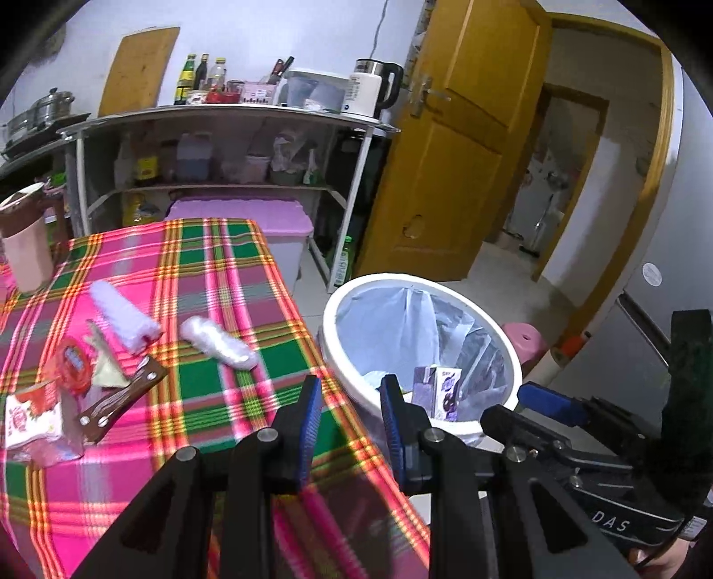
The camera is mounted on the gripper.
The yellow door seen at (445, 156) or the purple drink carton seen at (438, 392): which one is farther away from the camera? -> yellow door
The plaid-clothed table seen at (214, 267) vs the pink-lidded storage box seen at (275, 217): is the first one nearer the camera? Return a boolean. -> true
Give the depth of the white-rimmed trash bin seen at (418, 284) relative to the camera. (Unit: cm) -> 38.6
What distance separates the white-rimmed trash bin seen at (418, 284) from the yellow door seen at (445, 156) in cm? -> 91.2
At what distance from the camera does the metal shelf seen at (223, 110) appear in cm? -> 59.2
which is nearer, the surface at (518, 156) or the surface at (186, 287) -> surface at (186, 287)
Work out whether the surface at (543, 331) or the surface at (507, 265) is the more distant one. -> surface at (507, 265)
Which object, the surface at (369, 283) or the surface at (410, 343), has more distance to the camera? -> surface at (410, 343)
